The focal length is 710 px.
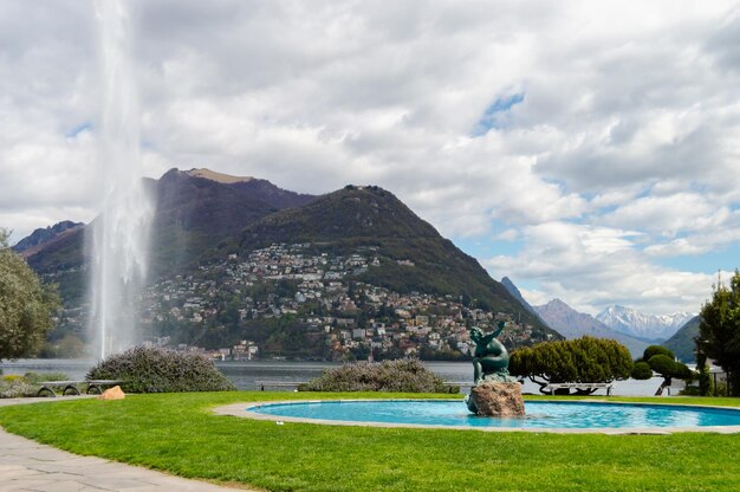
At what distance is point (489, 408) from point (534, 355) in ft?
65.0

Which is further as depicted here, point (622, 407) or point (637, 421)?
point (622, 407)

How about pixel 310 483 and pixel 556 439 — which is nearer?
pixel 310 483

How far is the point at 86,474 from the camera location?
986cm

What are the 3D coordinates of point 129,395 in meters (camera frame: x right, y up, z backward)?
(-9.38, -5.83, -27.83)

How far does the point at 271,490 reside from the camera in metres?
8.78

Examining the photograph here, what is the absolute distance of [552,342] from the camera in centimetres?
4000

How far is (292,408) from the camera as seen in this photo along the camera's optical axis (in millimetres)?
23219

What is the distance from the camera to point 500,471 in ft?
31.7

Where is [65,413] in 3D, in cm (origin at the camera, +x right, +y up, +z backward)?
(-823, -452, -1931)

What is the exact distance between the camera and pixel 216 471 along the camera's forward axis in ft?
32.2

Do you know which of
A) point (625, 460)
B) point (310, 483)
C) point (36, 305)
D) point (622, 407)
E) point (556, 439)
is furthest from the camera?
point (36, 305)

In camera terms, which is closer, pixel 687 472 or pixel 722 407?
pixel 687 472

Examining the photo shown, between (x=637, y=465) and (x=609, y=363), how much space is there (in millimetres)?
30209

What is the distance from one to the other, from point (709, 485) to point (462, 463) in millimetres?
3289

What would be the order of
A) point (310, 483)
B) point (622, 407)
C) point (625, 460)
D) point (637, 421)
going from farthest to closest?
point (622, 407), point (637, 421), point (625, 460), point (310, 483)

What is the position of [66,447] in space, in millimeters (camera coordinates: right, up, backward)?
(-5470, -3636, -12883)

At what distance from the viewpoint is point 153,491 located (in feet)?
28.3

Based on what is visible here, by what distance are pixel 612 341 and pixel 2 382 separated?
31.1 meters

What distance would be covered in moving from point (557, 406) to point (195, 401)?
508 inches

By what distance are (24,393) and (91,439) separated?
56.0 feet

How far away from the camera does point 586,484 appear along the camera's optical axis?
870cm

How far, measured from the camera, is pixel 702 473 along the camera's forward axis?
948 cm
